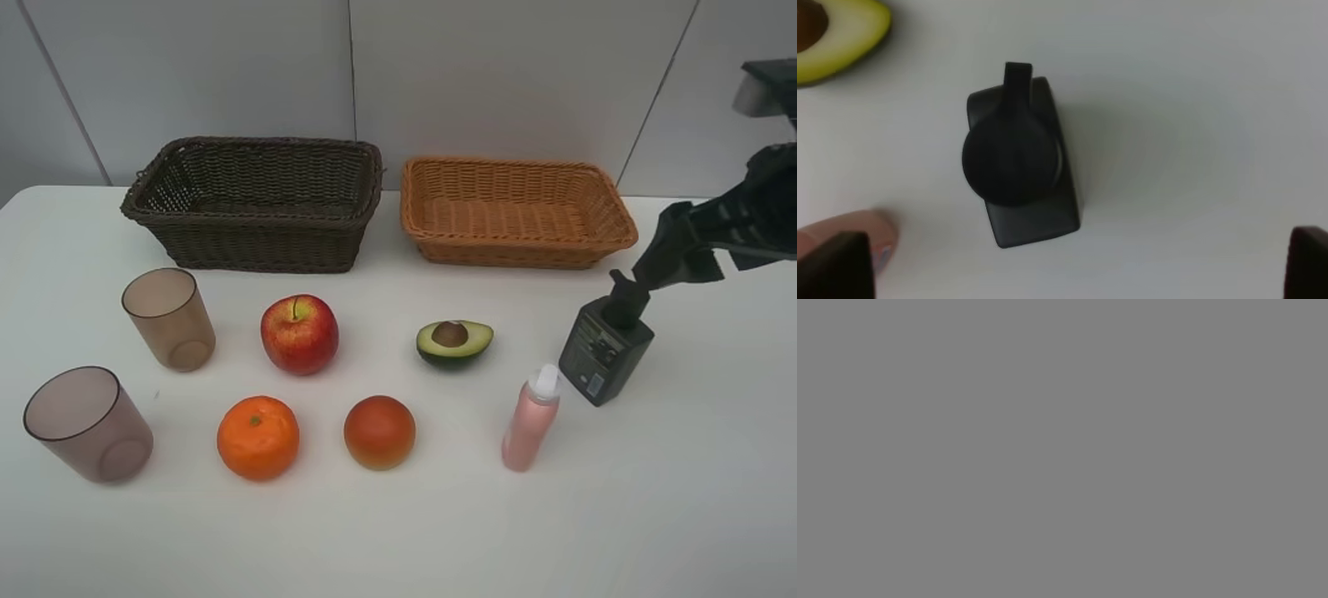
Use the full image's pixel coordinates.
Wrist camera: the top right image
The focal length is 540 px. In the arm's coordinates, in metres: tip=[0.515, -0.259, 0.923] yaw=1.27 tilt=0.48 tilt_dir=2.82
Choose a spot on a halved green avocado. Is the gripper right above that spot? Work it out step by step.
Halved green avocado: pixel (832, 35)
Where the gripper would land: (1075, 221)
Error right in the image ≈ -0.123 m
Error up in the image ≈ 0.091 m
Image right, in the arm's axes = (cos(yaw), sin(yaw)) = (cos(1.27), sin(1.27)) = (0.296, 0.955)
Image up, in the arm's axes = (-sin(yaw), cos(yaw)) = (-0.955, 0.296)
Move = error right × image right + error up × image up = -0.123 × (0.296, 0.955) + 0.091 × (-0.955, 0.296) = (-0.123, -0.091) m
Goal = tip + move = (0.515, -0.259) + (-0.123, -0.091) = (0.392, -0.350) m
Distance to move = √((-0.123)² + (-0.091)²) = 0.153 m
Lined up (within 0.02 m)? 0.153 ≥ 0.02, so no
